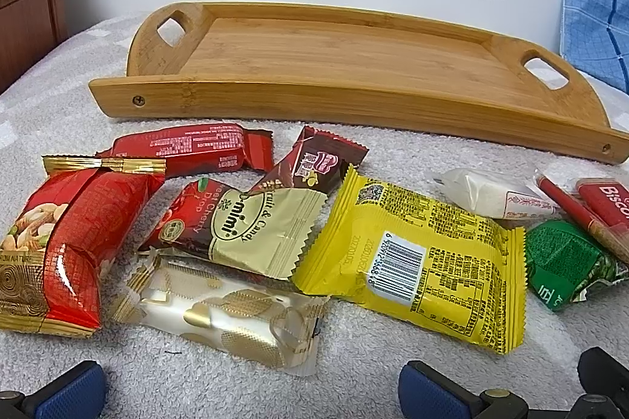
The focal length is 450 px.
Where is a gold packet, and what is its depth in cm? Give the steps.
Pixel: (241, 318)
Edge pixels: (126, 286), (315, 336)
Apparent size = √((315 − 126)² + (336 − 286)²) = 196 px
True size ≈ 7.1 cm
Distance = focal length × true size ÷ apparent size = 450 × 7.1 ÷ 196 = 16.3 cm
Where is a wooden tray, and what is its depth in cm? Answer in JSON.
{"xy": [285, 61], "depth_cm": 32.4}
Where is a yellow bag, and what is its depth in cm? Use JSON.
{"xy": [430, 263], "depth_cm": 16.6}
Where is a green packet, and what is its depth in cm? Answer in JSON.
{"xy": [564, 261], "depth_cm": 15.9}
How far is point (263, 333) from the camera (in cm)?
15.1
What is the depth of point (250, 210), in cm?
16.8
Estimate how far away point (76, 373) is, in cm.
12.3
